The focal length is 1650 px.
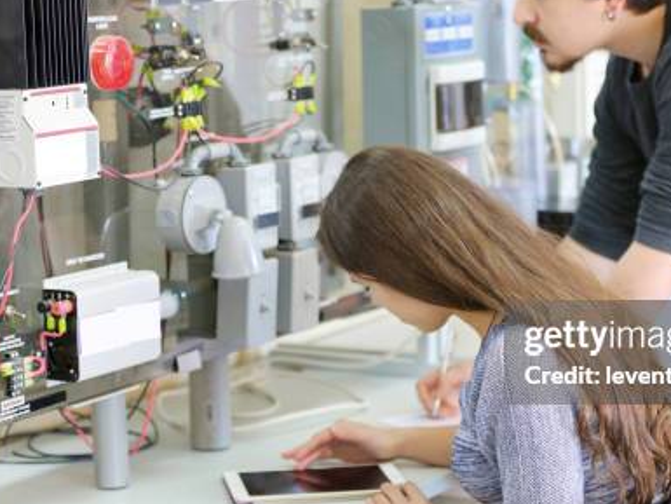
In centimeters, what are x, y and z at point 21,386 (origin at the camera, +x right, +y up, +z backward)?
(-38, -16, -204)

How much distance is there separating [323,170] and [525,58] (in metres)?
0.80

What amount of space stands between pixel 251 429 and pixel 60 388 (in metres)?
0.48

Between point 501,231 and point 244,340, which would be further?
point 244,340

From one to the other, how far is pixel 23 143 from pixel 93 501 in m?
0.54

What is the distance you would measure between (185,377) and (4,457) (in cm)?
52

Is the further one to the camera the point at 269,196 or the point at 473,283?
the point at 269,196

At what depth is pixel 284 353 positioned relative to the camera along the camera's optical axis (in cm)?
303

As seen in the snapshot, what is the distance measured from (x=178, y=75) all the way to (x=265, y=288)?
1.15ft

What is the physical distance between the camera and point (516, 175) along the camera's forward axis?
3.32 meters

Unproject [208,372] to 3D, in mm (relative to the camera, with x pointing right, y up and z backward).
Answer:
(-187, -177, -2442)

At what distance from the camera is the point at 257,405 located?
271cm

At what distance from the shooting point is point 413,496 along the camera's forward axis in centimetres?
210

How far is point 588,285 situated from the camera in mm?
1924

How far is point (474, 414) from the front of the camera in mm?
1934

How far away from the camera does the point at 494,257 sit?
1.90m

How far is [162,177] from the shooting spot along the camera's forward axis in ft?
7.51

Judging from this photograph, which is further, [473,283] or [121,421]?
[121,421]

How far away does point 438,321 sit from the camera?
197cm

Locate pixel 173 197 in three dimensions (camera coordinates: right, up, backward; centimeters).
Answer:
(-22, 7, -229)

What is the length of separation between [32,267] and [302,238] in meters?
0.57
